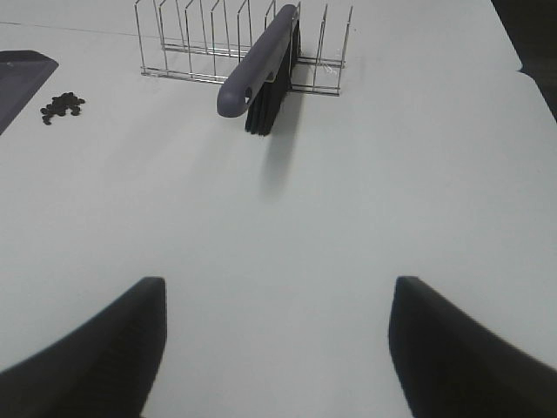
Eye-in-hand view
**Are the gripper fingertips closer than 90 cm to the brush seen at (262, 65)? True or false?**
true

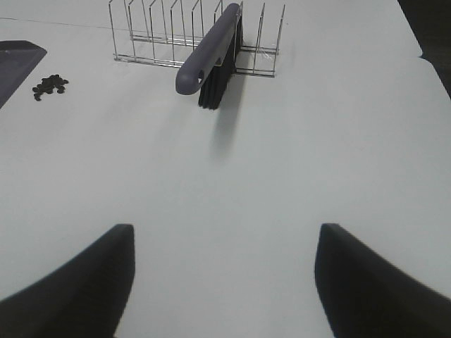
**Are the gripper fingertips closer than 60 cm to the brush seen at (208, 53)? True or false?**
true

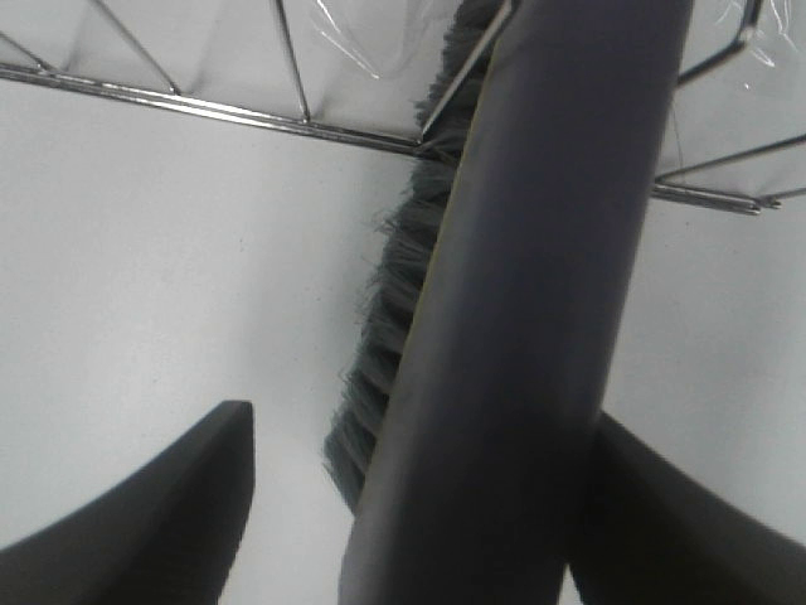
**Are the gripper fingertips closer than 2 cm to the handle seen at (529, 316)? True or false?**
false

